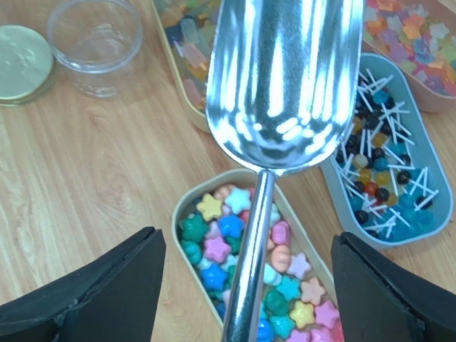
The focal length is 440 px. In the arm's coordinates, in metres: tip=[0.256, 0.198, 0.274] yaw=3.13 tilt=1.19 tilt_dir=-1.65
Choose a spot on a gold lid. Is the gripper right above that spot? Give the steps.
Gold lid: pixel (9, 63)
Where the gripper would land: (242, 246)
Error right in the picture: about -0.197 m
Error up in the picture: about 0.219 m
Picture right, in the arm's axes = (cos(yaw), sin(yaw)) = (cos(3.13), sin(3.13)) = (-1.000, 0.012)
Picture up, in the arm's axes = (-sin(yaw), cos(yaw)) = (-0.012, -1.000)
Move = error right * picture right + error up * picture up = -0.197 * (-1.000, 0.012) + 0.219 * (-0.012, -1.000) = (0.194, -0.221) m
New position = tip + move = (0.256, 0.198) + (0.194, -0.221) = (0.450, -0.023) m
Distance to move = sqrt(0.194^2 + (-0.221)^2) = 0.294 m
Lined up (within 0.02 m)? 0.294 >= 0.02, so no
